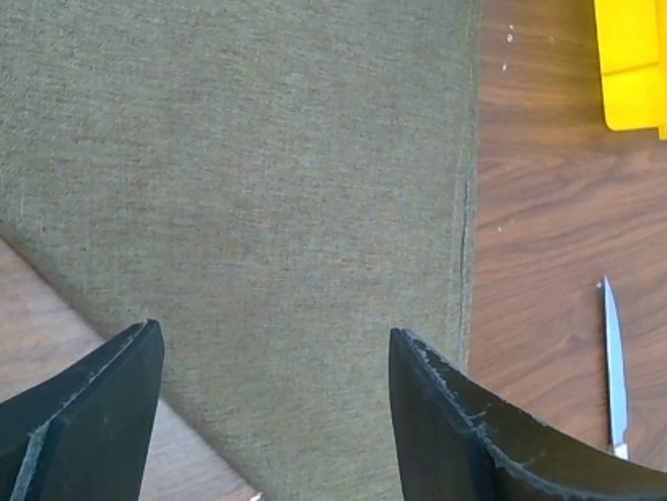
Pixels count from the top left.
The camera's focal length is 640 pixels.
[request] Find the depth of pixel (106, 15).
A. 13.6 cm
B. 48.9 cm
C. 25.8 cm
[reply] C
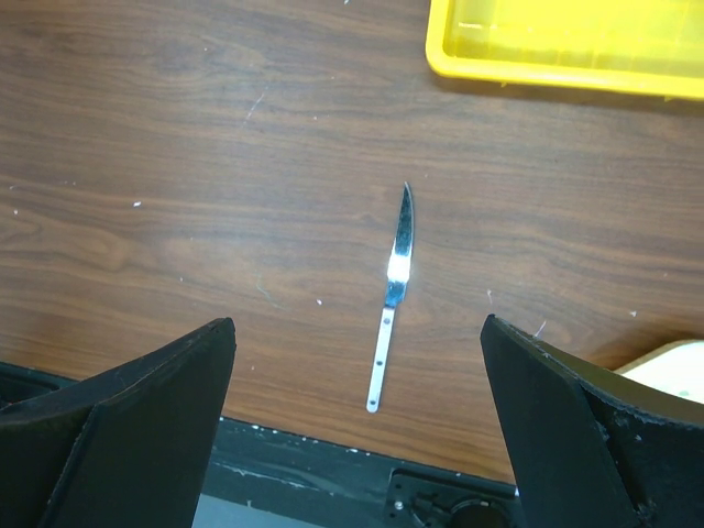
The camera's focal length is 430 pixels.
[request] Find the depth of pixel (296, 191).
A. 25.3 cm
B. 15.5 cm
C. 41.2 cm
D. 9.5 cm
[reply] C
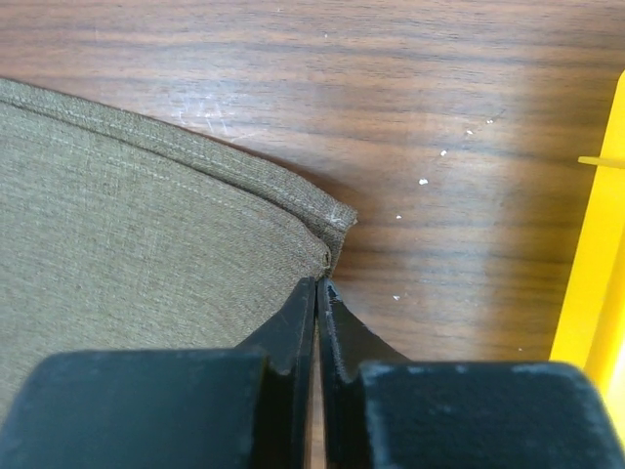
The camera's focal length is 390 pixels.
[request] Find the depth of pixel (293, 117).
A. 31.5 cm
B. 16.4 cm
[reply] B
